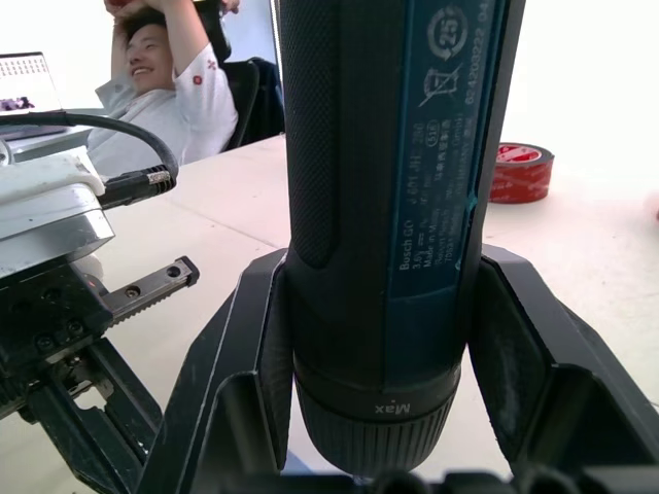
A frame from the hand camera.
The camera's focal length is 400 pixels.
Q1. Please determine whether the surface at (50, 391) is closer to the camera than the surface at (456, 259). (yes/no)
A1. no

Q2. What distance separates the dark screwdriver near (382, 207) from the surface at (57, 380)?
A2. Around 12.9 centimeters, point to point.

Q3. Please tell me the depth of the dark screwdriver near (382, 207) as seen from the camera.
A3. Maybe 6.0 centimeters.

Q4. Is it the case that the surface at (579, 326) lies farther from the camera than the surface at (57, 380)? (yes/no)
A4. no

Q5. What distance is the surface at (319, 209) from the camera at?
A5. 6.6 centimeters from the camera.

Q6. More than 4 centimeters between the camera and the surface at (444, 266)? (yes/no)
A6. yes

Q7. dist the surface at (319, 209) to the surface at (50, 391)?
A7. Just about 11.9 centimeters.

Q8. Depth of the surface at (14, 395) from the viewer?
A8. Somewhere near 12.4 centimeters.

